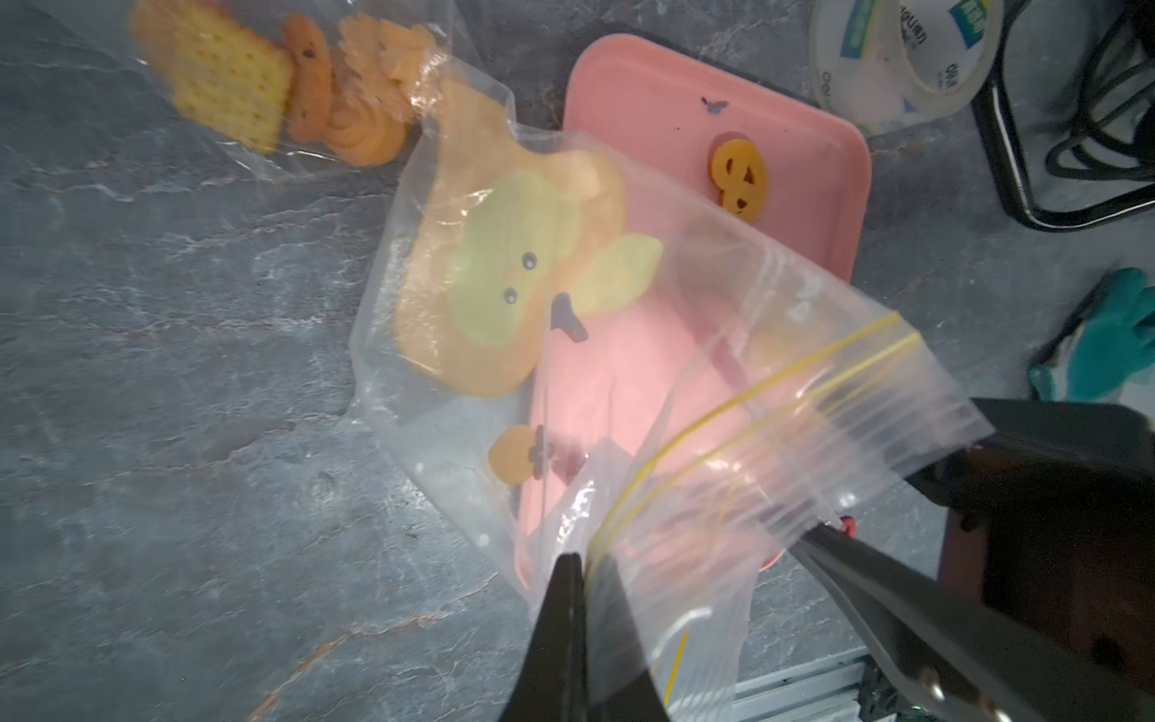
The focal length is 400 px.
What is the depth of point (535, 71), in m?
0.208
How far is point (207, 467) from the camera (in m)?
0.192
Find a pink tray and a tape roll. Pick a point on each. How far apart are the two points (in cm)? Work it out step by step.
Pink tray: at (639, 94), depth: about 22.5 cm
Tape roll: at (900, 58), depth: about 22.6 cm
Gap across the image: about 14.8 cm
Depth gap = 22.6 - 22.5 = 0.1 cm
Total distance = sqrt(gap across the image^2 + depth gap^2) = sqrt(14.8^2 + 0.1^2) = 14.8 cm
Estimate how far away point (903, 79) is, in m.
0.231
